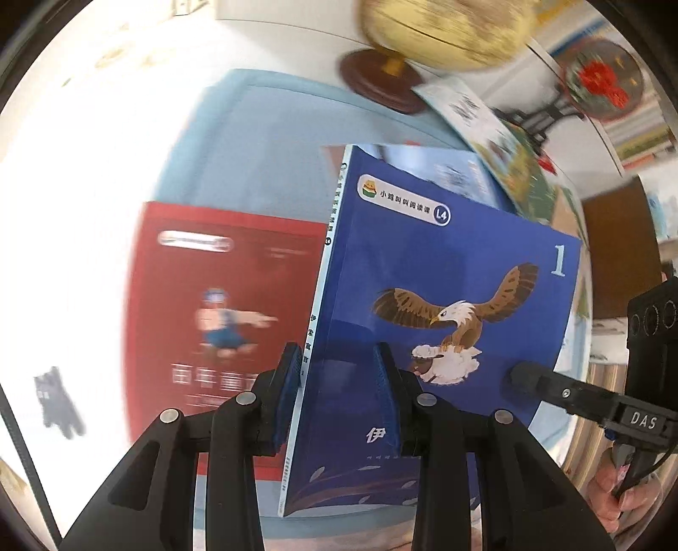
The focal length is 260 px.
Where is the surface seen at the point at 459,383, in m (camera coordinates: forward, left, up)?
(0.126, -0.069, -0.056)

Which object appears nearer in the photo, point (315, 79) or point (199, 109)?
point (199, 109)

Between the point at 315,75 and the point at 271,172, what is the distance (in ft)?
0.51

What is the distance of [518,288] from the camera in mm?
131

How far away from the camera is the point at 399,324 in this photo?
120 mm

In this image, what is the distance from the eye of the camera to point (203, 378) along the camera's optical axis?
0.525 feet

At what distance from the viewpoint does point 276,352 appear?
179 mm

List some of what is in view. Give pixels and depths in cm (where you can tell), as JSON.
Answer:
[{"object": "red book", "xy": [220, 305], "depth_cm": 17.1}, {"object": "yellow globe", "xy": [445, 30]}, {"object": "blue eagle book", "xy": [445, 296], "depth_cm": 12.4}, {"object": "mat", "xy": [262, 140], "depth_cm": 19.8}, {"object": "black stand", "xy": [541, 121]}]

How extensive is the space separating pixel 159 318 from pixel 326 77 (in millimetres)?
296

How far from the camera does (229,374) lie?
0.17 metres

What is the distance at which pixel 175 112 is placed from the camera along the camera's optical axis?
179 millimetres

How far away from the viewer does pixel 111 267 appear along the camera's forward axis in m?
0.15

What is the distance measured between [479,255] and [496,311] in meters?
0.04

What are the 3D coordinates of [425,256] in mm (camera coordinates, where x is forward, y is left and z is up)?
(120, -43, 12)

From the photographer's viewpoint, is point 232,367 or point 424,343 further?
point 232,367

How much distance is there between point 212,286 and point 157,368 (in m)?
0.07

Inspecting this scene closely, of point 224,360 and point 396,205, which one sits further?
point 224,360

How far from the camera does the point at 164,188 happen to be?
168mm
